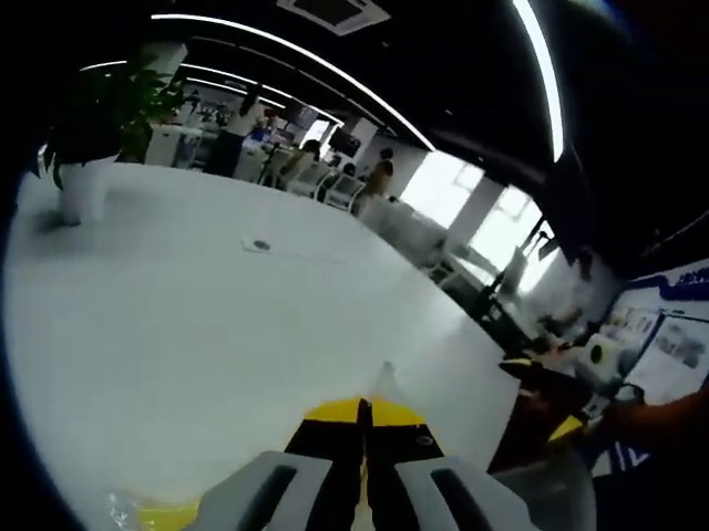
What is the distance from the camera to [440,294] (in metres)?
0.861

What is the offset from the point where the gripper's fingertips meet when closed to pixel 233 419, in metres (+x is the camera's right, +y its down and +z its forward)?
(-0.124, 0.074, 0.046)

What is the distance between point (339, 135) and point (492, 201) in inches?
125.85

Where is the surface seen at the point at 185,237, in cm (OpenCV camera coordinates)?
(-34.2, -9.6, 33.9)

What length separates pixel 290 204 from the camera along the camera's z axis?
33.45 inches

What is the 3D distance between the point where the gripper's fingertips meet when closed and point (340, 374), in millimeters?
190

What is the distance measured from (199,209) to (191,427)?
508 mm

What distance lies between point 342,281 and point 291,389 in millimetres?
322

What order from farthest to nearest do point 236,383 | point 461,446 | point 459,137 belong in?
point 459,137, point 461,446, point 236,383

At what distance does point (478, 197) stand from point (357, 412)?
5.130 metres

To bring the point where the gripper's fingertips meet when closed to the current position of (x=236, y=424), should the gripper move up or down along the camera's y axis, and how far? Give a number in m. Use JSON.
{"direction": "down", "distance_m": 0.078}

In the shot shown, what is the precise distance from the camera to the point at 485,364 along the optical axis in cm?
55.5

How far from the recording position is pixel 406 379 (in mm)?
357

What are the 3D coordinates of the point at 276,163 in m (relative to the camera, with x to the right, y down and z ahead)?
(-1.243, -1.728, 2.740)

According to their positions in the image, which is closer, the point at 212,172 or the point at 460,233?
the point at 212,172

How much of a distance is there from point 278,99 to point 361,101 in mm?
2486

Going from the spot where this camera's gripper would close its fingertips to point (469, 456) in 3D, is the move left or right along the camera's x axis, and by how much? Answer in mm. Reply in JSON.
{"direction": "right", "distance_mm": 157}

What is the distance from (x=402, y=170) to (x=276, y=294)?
18.651ft

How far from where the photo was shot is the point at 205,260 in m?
0.328

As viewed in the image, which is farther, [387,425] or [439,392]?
[439,392]

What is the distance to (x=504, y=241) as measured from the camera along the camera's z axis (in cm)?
392.0

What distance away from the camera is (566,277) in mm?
2994

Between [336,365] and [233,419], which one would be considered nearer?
[233,419]

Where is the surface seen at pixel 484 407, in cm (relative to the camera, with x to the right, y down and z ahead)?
(23.9, 24.2, 38.7)

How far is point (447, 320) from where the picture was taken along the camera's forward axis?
0.674 meters

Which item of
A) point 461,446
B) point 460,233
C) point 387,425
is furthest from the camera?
point 460,233

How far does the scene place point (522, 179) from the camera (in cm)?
336.0
